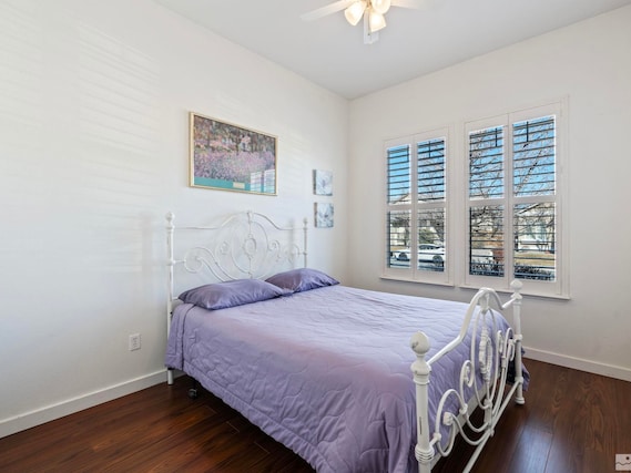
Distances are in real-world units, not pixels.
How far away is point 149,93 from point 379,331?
2.34 m

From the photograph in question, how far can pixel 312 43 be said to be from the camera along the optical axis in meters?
2.89

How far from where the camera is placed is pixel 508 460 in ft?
5.04

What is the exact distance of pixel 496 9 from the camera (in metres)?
2.37

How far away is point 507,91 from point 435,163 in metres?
0.88

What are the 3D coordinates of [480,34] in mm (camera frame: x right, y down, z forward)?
(1428, -1740, 2684)

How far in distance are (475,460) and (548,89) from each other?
288 centimetres

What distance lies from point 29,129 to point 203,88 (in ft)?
4.05

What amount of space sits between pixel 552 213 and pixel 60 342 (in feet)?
12.3

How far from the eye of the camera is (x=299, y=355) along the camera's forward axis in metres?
1.50

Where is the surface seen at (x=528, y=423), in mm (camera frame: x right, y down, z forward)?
(1253, 1100, 1818)

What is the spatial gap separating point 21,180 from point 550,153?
380 cm

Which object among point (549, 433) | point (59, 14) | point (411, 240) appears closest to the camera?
point (549, 433)

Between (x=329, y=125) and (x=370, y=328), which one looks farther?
(x=329, y=125)

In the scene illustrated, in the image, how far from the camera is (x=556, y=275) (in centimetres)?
262

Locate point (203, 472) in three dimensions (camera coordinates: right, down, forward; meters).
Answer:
(-0.53, 1.12, 1.54)

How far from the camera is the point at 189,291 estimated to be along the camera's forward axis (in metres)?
2.44

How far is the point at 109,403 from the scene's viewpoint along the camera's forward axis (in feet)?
7.17

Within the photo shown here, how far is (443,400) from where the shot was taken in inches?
46.1

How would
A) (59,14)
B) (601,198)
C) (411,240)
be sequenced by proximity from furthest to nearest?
(411,240), (601,198), (59,14)

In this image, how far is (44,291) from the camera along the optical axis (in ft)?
6.51

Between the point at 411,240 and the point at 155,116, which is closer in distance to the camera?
the point at 155,116

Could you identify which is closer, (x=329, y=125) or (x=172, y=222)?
(x=172, y=222)
